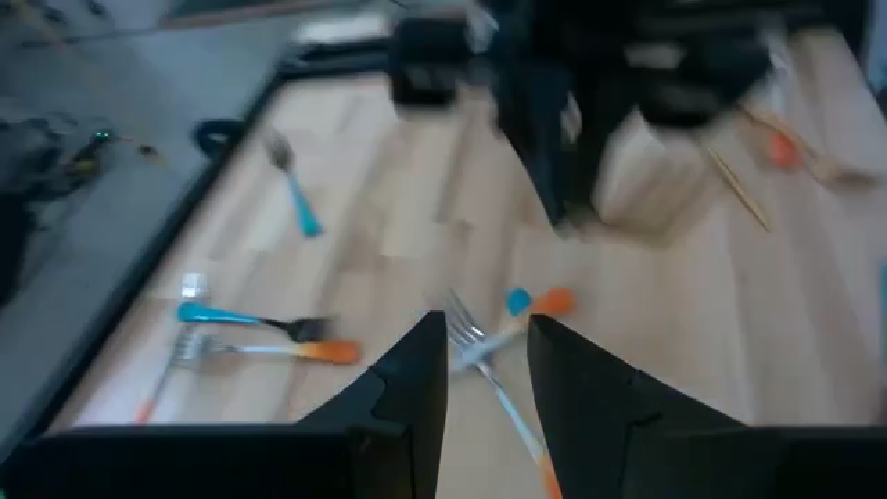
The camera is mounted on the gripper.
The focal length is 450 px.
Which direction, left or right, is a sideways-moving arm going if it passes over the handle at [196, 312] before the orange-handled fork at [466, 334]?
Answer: right
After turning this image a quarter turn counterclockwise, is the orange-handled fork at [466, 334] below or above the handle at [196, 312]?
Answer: above
